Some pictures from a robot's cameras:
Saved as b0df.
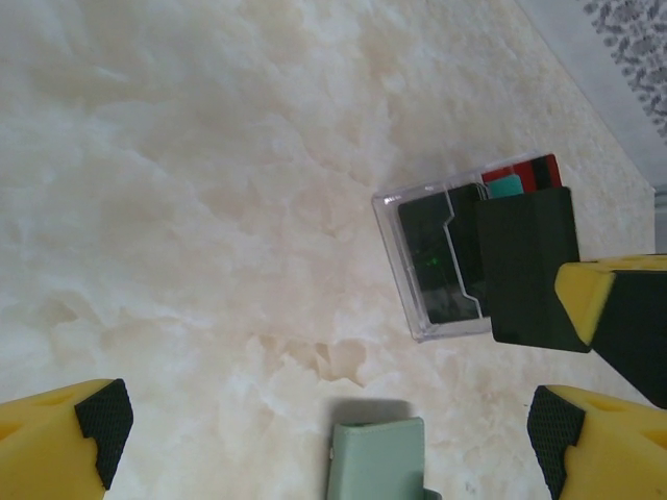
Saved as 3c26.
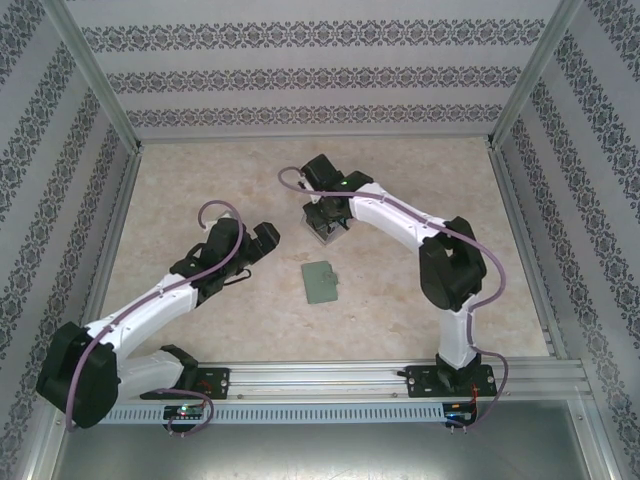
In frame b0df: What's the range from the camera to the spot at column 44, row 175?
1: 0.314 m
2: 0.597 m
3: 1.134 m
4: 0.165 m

4

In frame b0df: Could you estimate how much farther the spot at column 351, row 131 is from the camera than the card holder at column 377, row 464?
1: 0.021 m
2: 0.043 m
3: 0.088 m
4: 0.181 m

2

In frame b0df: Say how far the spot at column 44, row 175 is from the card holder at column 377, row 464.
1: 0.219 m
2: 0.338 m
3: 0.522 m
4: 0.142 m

1

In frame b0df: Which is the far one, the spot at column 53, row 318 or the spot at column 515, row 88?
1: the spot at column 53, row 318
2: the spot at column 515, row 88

2

